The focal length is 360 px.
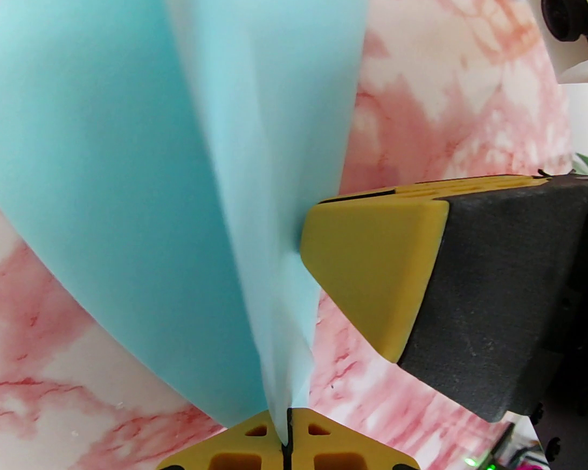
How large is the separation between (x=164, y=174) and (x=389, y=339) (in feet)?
0.191

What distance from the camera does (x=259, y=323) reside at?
0.094m

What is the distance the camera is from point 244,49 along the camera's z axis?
7.9cm

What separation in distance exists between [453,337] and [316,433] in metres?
0.039

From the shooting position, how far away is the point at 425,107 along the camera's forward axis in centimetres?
12.8

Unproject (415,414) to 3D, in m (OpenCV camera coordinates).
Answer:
(0.064, 0.093, 0.166)

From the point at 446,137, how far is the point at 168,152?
0.116m

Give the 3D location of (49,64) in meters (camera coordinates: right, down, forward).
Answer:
(-0.048, -0.034, 0.053)

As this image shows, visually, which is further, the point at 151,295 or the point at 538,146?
the point at 538,146

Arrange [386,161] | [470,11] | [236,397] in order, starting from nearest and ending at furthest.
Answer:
1. [236,397]
2. [386,161]
3. [470,11]

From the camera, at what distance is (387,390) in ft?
0.465

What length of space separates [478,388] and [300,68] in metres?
0.090

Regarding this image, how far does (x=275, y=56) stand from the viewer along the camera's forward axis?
0.084 m

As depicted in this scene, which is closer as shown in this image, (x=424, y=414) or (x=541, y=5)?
(x=541, y=5)

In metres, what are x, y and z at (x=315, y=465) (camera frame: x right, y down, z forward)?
(0.005, 0.048, 0.065)

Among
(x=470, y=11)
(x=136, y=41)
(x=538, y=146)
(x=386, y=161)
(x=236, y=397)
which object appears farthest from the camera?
(x=538, y=146)

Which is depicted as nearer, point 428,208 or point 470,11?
point 428,208

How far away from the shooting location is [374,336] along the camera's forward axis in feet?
0.242

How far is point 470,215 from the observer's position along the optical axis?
2.43 inches

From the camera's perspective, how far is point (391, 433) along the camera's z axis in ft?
0.505

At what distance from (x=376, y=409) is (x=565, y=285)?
10.6 centimetres

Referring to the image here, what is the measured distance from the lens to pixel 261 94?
8.4 cm

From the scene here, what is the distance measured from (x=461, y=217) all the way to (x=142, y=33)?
74mm
